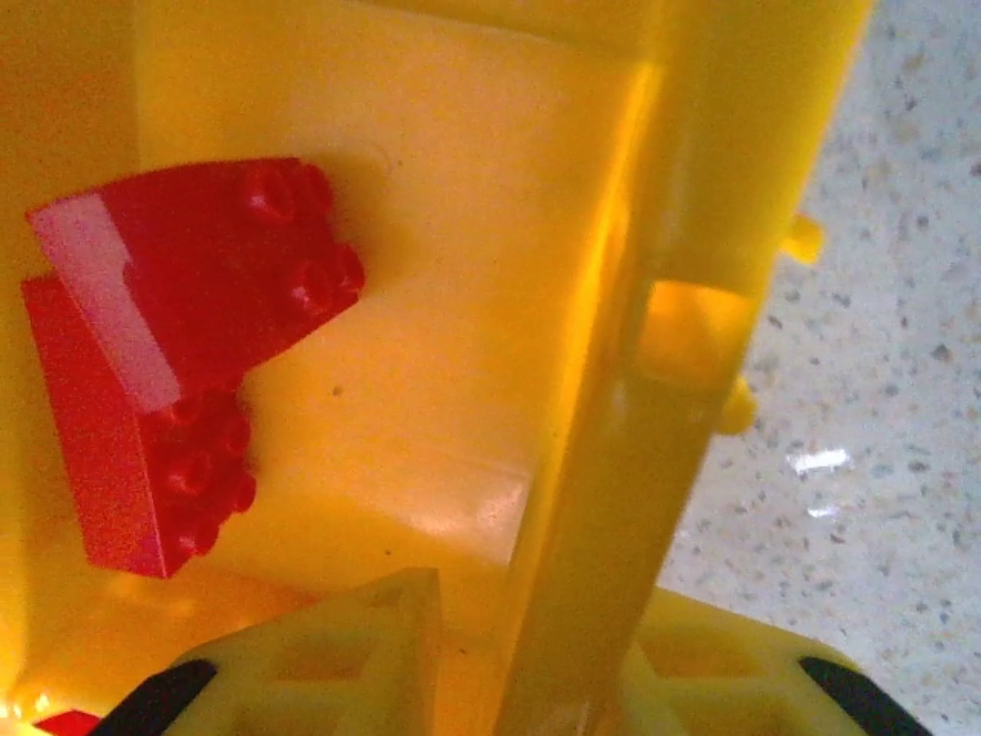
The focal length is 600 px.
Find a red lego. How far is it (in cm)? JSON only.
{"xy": [200, 269], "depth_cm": 7.8}
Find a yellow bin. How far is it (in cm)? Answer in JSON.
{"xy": [570, 177], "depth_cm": 10.1}
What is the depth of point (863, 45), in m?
0.10
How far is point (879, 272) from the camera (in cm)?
10.9
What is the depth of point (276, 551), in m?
0.14
